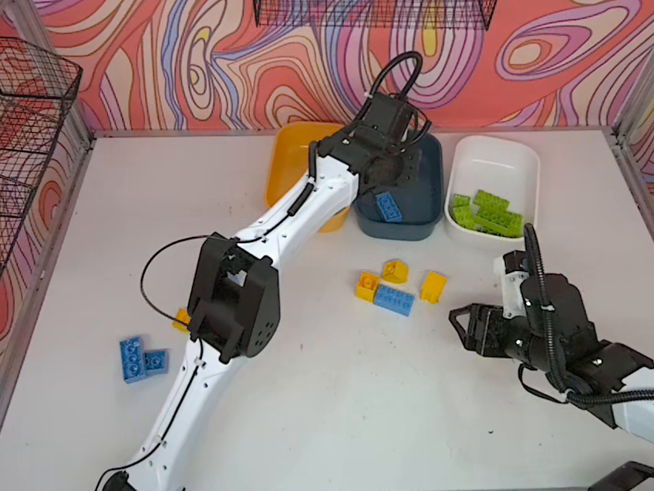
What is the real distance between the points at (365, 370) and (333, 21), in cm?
65.2
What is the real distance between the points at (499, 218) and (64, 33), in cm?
89.3
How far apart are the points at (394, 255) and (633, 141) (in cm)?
65.8
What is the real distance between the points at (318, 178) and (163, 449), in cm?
36.0
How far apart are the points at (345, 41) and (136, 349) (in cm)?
68.4
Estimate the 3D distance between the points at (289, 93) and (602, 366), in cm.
81.9
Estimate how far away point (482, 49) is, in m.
1.149
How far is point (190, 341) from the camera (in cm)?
64.7
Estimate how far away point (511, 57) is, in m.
1.158
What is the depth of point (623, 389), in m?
0.584
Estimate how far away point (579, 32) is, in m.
1.113
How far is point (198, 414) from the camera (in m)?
0.636
